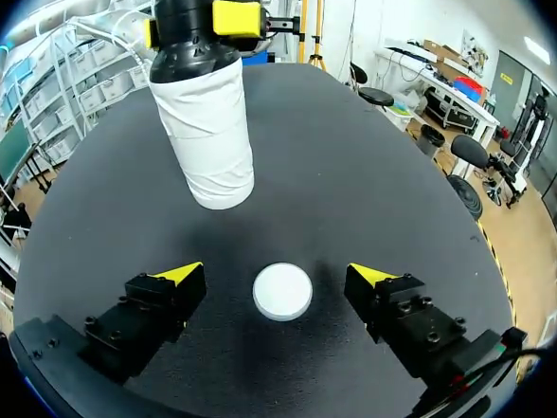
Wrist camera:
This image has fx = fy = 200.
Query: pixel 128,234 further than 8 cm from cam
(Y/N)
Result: Y.
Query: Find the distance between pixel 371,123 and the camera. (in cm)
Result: 28.2 cm.
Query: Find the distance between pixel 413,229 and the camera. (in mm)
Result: 156 mm.
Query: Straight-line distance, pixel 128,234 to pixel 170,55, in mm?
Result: 167 mm.
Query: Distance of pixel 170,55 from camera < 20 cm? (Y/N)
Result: Y.
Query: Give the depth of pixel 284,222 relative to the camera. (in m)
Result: 0.168 m.
